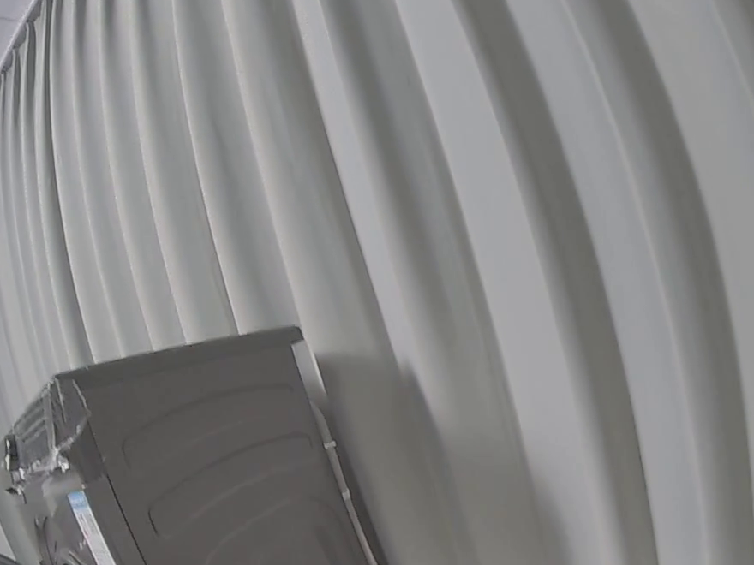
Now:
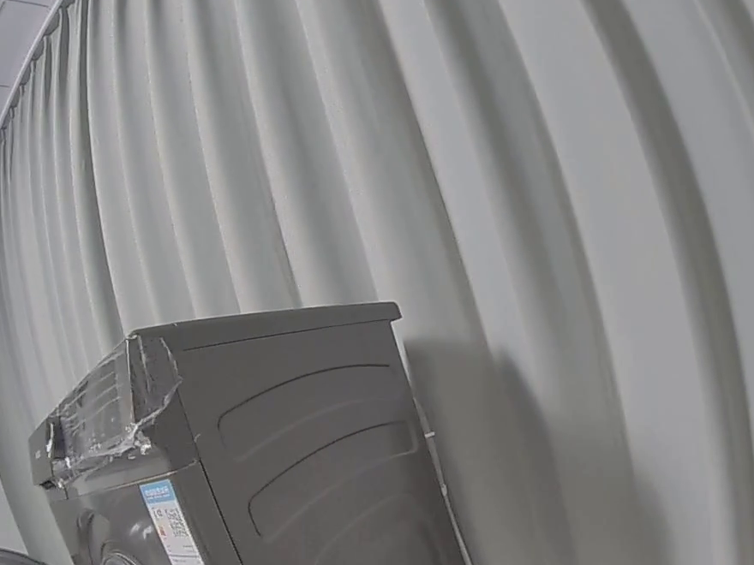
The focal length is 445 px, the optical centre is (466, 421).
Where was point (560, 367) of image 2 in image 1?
[453, 381]
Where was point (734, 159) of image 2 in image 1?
[612, 179]
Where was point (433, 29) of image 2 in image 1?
[337, 62]
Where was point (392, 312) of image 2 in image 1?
[294, 336]
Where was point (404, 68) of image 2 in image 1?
[320, 96]
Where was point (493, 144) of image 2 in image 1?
[389, 173]
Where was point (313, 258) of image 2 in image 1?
[241, 278]
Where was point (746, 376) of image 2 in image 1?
[630, 388]
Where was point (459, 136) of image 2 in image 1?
[361, 165]
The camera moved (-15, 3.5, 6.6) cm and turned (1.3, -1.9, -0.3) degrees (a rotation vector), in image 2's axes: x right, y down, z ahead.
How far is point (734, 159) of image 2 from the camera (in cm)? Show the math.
Same point in image 1: (612, 179)
Lens distortion: too large to triangulate
Estimated depth ≈ 53.0 cm
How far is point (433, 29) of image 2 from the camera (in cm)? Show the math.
Same point in image 1: (337, 62)
Lens distortion: too large to triangulate
Estimated depth ≈ 60.5 cm
